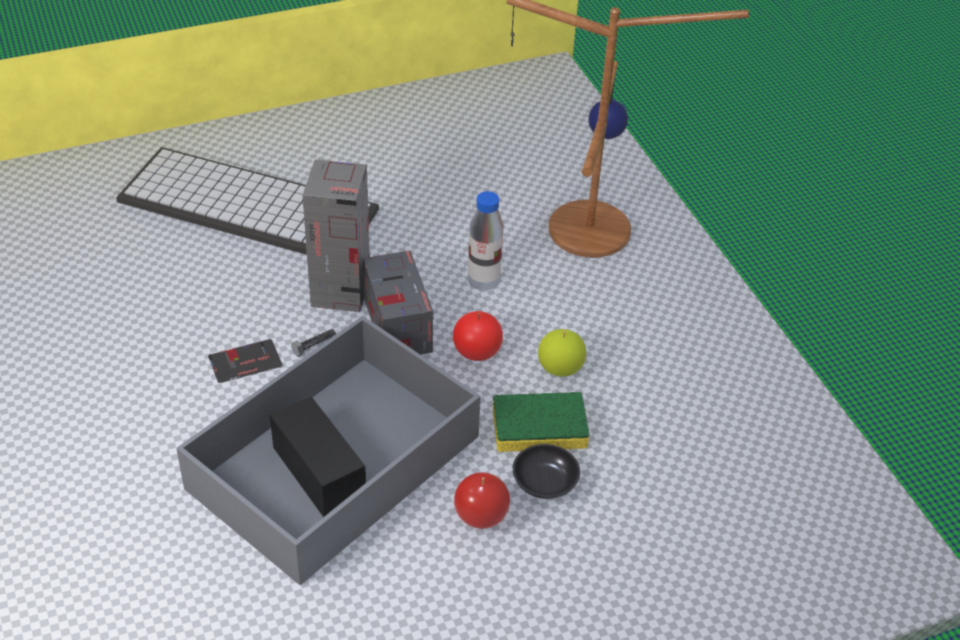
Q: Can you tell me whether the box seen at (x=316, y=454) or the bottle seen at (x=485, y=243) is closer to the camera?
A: the box
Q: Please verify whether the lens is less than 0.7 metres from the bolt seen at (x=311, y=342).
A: no
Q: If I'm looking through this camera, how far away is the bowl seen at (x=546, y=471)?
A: 1.64 metres
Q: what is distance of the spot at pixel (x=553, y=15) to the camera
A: 1.73 metres
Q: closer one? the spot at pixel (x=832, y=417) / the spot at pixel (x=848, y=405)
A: the spot at pixel (x=832, y=417)
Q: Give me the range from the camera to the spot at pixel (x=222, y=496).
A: 1.53 metres
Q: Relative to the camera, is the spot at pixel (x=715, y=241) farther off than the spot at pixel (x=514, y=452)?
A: yes
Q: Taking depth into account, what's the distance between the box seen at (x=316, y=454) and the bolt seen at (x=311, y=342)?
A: 0.24 metres
